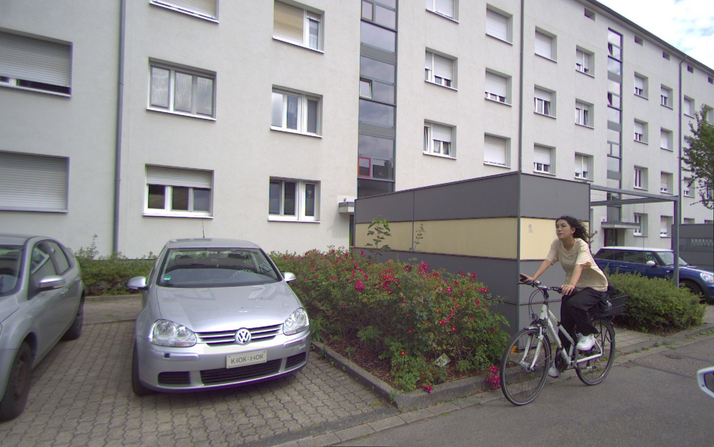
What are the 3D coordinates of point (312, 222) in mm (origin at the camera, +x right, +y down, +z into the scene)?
(-1577, -100, 12209)

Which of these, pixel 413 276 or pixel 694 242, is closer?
pixel 413 276

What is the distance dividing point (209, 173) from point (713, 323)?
39.8 ft

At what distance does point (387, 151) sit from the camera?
14159 mm

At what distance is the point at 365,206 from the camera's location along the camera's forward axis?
26.8 ft

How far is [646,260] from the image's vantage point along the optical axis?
35.2 feet

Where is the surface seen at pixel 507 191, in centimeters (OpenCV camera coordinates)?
(196, -44, 485)

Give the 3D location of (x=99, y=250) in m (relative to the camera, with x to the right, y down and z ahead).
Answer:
(-6.65, 0.61, 9.36)

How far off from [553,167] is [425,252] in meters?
15.6

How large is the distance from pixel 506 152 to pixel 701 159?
12.1 meters

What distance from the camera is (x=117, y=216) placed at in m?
9.57

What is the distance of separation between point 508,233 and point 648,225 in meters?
25.0

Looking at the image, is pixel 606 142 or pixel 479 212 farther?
pixel 606 142

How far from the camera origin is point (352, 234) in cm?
859

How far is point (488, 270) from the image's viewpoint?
5.13m

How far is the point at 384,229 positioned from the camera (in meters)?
6.70

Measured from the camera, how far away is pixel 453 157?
1536cm

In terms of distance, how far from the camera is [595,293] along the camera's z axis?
148 inches

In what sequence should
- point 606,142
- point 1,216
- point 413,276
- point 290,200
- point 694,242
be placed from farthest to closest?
point 606,142 → point 694,242 → point 290,200 → point 1,216 → point 413,276

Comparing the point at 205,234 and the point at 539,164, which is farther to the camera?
the point at 539,164

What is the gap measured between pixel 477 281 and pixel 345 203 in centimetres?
761

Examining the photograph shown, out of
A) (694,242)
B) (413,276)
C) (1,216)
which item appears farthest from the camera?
(694,242)

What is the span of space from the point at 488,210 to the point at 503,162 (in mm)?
13353
